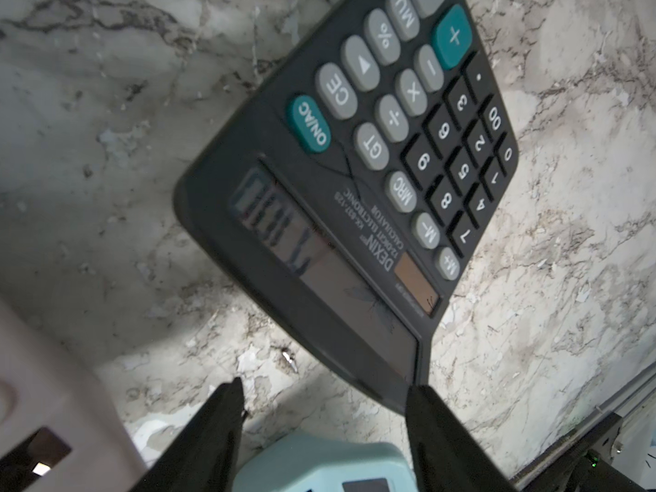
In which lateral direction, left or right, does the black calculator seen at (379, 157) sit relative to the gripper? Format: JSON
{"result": "right"}
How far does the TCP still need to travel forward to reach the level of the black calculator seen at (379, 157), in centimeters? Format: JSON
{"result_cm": 4}
